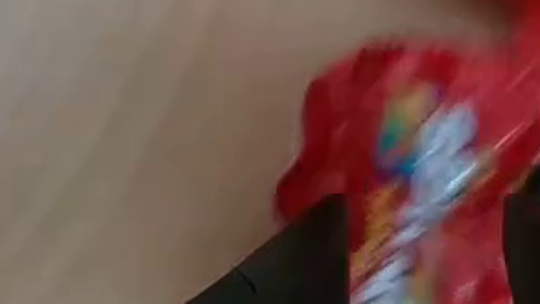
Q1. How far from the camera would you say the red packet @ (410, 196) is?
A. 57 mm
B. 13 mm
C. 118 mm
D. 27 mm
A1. C

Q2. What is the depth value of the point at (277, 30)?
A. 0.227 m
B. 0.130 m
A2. B

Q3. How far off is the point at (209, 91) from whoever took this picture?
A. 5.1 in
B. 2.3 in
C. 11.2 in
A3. A

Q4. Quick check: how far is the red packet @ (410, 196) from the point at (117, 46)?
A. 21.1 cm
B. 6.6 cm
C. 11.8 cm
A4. B

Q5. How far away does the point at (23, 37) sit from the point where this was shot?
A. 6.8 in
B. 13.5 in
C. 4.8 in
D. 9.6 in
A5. C

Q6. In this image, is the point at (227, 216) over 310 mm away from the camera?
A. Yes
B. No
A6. B

